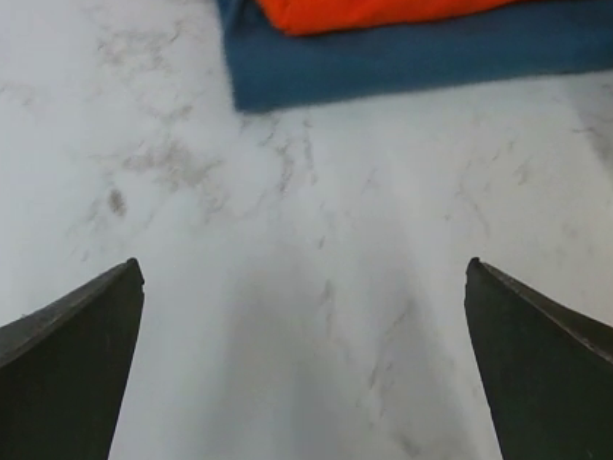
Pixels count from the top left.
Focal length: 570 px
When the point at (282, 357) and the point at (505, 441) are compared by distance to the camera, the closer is the point at (505, 441).
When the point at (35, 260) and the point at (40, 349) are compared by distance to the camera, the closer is the point at (40, 349).
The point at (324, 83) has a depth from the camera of 238 millimetres.
